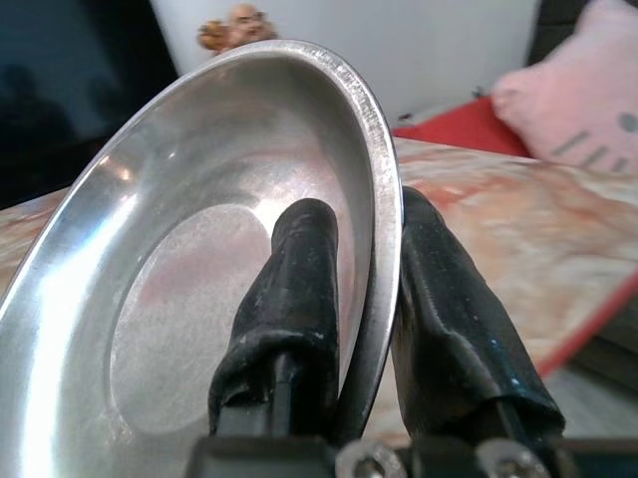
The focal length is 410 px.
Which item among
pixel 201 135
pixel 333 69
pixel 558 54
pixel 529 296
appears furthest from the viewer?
pixel 558 54

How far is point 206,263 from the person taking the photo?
15.8cm

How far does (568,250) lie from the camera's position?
0.313 meters

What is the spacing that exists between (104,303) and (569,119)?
3.053 feet

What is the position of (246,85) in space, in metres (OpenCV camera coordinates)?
(-0.027, -0.056, 0.152)

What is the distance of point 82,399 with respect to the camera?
159 mm

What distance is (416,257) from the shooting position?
69 millimetres

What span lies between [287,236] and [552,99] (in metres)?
0.951

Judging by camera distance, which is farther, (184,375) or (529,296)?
(529,296)

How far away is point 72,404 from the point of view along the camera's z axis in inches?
6.26

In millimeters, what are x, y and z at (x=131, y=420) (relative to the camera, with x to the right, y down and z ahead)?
(-67, 67, 143)

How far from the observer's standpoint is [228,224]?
0.160 metres

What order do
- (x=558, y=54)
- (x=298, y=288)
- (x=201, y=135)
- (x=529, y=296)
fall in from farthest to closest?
(x=558, y=54) → (x=529, y=296) → (x=201, y=135) → (x=298, y=288)

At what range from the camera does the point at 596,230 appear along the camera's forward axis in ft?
1.078

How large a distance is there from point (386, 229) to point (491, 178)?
0.423 metres

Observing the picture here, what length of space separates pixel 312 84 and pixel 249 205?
0.055m

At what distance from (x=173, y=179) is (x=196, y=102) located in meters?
0.041

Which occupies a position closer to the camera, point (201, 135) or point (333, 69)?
point (333, 69)

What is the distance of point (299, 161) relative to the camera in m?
0.143

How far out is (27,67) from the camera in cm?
84.6

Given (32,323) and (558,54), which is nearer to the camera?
(32,323)

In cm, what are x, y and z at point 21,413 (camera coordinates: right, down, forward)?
(-11.7, 7.1, 15.9)
